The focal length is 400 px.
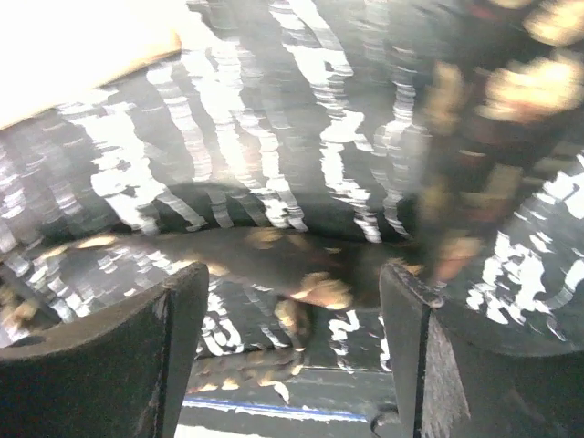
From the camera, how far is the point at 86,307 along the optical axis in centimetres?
44.5

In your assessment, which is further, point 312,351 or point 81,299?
point 81,299

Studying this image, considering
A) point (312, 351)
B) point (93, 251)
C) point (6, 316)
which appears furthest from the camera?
point (6, 316)

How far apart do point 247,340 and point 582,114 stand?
0.996ft

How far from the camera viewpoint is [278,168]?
0.252 meters

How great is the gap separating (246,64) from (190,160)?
82 mm

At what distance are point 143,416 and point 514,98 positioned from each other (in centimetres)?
19.4

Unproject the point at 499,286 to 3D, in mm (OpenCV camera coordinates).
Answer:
(128, 41, 236)

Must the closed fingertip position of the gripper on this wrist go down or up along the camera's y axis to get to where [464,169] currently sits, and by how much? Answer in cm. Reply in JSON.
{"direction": "up", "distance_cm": 4.6}

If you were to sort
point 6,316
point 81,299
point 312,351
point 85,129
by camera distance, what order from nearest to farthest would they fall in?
point 85,129 < point 312,351 < point 81,299 < point 6,316

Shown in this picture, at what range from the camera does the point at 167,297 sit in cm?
10.8

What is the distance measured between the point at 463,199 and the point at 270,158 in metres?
0.117

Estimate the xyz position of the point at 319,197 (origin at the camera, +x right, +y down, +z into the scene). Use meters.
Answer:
(0.018, -0.014, 0.252)

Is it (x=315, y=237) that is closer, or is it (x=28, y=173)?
(x=315, y=237)

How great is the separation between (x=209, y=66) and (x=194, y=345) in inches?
6.52

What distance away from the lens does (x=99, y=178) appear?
1.053 ft

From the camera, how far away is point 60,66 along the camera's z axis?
0.882ft

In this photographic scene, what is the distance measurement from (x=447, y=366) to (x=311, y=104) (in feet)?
0.568

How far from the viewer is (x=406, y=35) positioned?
0.606ft

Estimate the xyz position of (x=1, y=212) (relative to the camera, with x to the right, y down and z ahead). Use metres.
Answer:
(-0.287, -0.007, 0.403)

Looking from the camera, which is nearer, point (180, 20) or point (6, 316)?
point (180, 20)

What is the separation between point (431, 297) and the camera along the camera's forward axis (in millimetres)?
102

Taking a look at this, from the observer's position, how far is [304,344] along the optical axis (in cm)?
33.6

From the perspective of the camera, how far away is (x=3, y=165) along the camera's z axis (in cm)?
36.1

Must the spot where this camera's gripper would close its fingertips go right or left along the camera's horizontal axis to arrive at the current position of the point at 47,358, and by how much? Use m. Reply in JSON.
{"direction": "left", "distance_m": 0.037}

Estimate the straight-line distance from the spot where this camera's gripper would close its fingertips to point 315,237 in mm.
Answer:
116

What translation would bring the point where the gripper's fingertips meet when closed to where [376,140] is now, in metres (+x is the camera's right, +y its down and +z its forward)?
(0.047, -0.063, 0.068)
